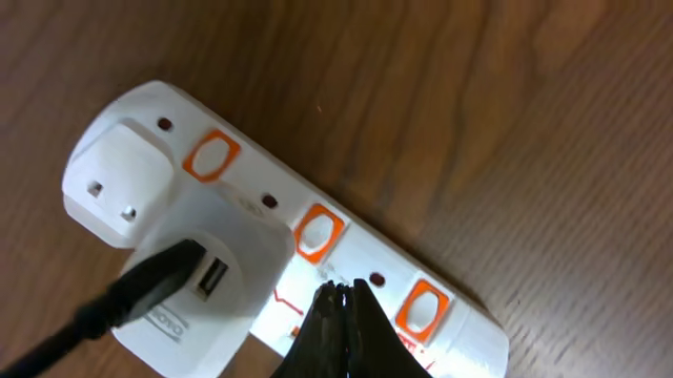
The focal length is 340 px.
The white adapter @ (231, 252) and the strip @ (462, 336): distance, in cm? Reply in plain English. Measured in 3D, the distance from the white adapter @ (231, 252) to the strip @ (462, 336) is 9.9cm.
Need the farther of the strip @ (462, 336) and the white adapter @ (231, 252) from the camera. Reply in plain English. Ranking the strip @ (462, 336) and the white adapter @ (231, 252) by depth, the farther comes out as the strip.
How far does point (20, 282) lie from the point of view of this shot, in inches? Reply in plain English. Point (20, 282) has a depth from the camera of 7.2in.
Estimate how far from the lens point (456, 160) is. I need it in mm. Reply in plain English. Measured from the camera, point (456, 160) is 155mm away.
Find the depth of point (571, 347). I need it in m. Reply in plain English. The z-distance from the camera to point (571, 347) is 0.158m.
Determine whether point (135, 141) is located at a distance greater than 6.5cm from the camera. Yes.
